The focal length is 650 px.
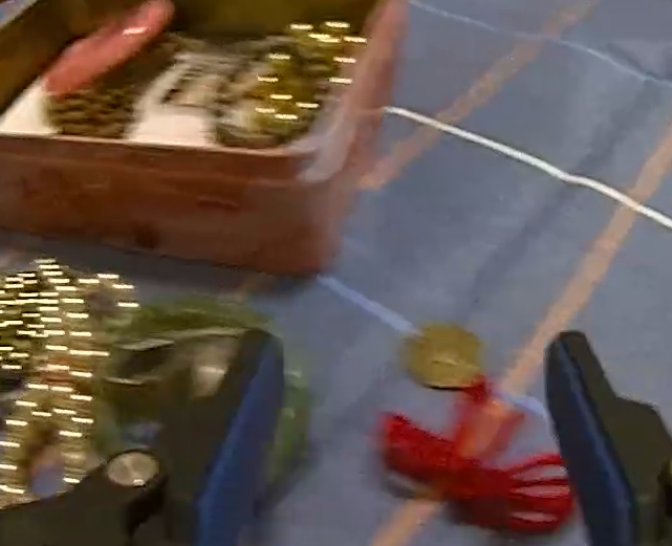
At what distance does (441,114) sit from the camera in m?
0.269

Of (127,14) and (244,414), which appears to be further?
(127,14)

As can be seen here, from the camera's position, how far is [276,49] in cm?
27.2

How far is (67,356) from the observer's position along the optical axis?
0.175 metres

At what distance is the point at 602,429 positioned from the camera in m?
0.084

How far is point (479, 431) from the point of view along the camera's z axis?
0.544ft

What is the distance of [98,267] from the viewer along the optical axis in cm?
22.4

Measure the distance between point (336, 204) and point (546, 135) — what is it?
0.338 feet

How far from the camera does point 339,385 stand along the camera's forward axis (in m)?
0.183

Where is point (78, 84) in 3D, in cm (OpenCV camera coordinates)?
(-12.2, -8.4, 27.4)

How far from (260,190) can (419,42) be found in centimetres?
16.9

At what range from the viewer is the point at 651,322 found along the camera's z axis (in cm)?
18.0

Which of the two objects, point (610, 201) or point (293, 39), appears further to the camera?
point (293, 39)

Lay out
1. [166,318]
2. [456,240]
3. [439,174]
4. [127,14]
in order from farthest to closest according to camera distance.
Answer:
[127,14] > [439,174] > [456,240] > [166,318]

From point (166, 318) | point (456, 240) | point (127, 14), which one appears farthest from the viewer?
point (127, 14)

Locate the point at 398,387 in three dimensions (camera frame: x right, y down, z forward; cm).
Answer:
(1.7, 3.2, 17.9)

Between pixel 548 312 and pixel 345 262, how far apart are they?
69mm

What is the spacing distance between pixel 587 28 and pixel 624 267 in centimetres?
17.3

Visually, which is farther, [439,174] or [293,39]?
[293,39]

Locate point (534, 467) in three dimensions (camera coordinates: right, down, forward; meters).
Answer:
(0.046, 0.048, 0.146)

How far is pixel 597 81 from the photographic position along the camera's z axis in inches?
10.69

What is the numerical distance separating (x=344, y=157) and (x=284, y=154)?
29 millimetres

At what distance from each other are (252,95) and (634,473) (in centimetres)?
23.4
